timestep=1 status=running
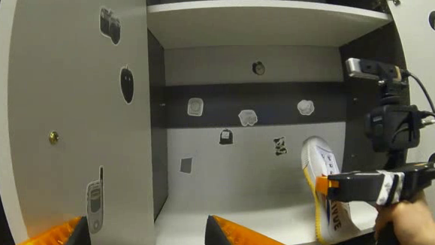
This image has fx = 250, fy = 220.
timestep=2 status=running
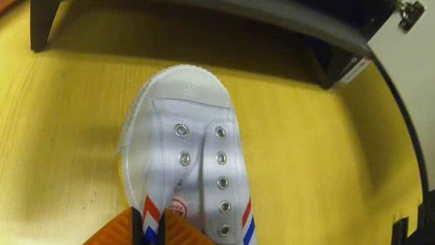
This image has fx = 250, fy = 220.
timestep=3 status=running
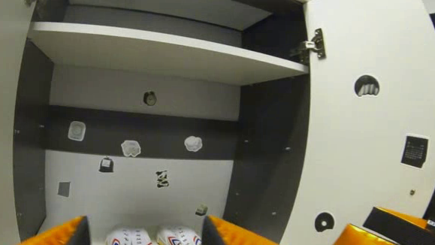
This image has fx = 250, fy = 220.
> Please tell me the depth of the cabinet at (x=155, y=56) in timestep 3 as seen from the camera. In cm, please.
37.8 centimeters
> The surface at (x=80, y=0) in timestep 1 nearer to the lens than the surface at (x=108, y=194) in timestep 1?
yes
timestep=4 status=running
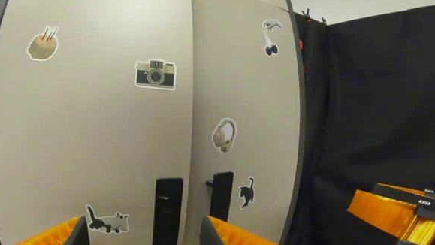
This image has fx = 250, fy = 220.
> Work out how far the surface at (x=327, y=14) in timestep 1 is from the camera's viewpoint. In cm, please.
37.1 centimeters
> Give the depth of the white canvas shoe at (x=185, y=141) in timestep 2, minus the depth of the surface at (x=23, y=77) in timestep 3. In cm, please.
-9.6 centimeters
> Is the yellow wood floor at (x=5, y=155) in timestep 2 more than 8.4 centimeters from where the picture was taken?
yes
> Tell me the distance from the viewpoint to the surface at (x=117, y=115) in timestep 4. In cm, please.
25.7 centimeters
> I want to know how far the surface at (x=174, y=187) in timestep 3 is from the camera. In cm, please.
60.7 centimeters
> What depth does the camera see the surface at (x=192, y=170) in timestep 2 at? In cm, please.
15.2 centimeters
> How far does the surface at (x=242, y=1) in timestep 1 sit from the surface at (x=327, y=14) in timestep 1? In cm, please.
16.7 centimeters
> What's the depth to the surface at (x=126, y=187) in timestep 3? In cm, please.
54.7 centimeters
